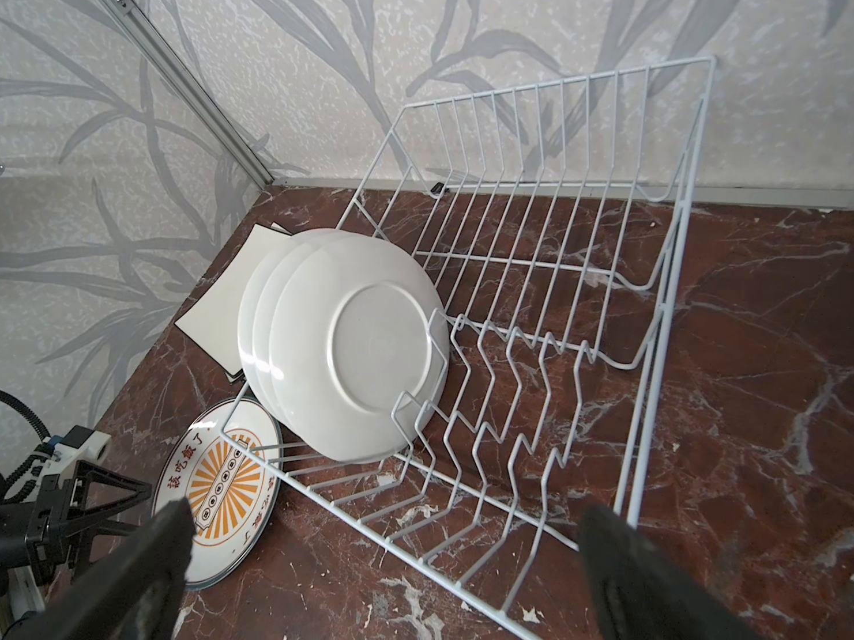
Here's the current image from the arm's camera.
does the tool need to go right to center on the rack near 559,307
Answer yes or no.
yes
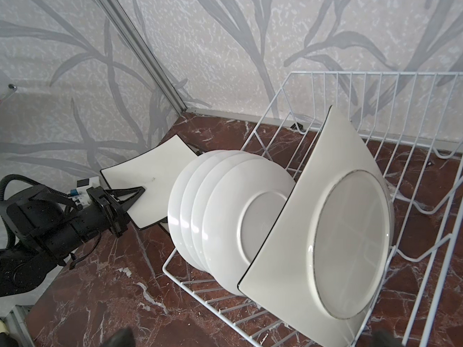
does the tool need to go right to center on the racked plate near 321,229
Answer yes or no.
yes
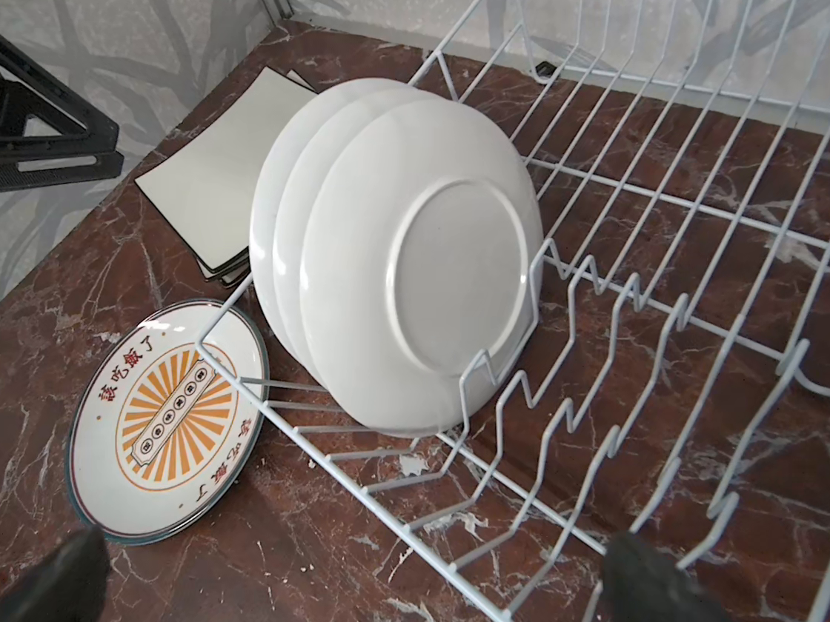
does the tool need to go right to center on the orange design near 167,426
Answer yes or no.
no
